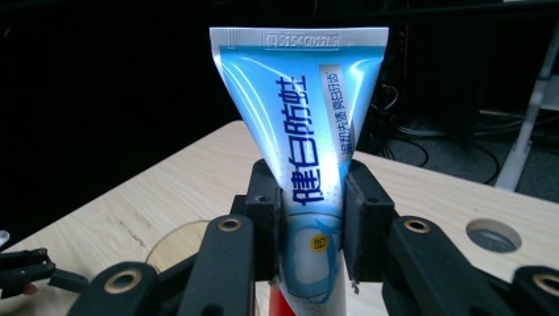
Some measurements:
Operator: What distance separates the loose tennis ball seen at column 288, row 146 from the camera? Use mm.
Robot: loose tennis ball not found
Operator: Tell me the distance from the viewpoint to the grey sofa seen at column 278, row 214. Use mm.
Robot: not in view
